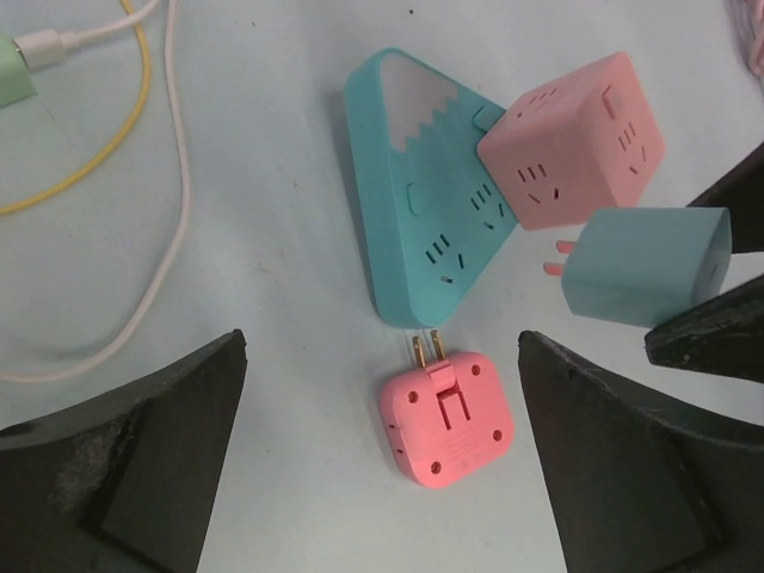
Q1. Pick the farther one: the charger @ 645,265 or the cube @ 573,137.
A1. cube

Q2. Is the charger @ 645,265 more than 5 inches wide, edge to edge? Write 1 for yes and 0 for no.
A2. 0

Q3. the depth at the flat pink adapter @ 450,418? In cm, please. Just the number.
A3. 23.3

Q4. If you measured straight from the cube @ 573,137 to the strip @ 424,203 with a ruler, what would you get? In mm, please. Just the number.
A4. 72

